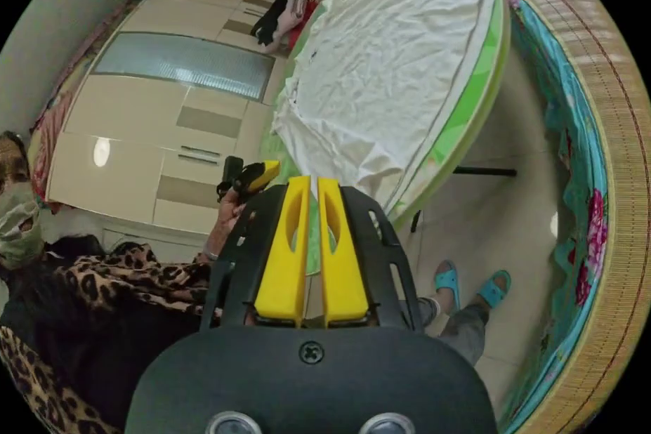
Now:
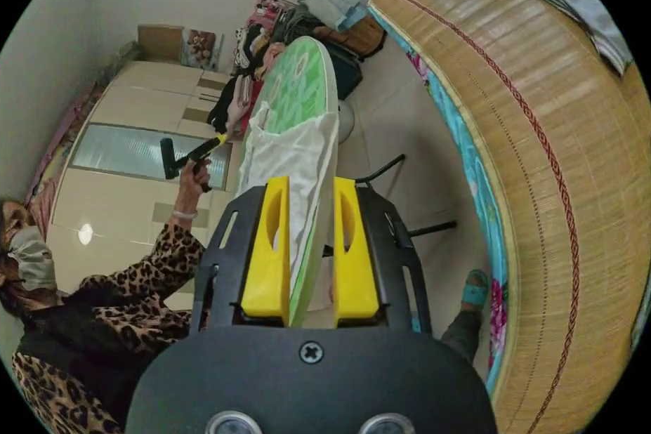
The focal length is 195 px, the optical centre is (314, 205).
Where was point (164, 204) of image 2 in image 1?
[192, 109]
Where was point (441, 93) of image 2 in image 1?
[534, 17]
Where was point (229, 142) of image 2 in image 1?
[272, 57]
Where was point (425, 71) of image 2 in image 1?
[517, 0]
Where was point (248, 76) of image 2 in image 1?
out of view
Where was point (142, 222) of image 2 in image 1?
[166, 126]
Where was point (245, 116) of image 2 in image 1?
[296, 30]
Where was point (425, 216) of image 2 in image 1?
[483, 160]
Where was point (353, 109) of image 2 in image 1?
hidden
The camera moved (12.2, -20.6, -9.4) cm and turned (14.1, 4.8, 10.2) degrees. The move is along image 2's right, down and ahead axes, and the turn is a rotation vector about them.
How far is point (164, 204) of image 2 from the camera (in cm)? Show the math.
Same point in image 1: (192, 109)
Lens distortion: too large to triangulate
Depth by eye ≈ 121.7 cm
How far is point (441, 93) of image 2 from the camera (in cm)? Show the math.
Same point in image 1: (534, 17)
Lens distortion: too large to triangulate
Depth by eye ≈ 36.6 cm
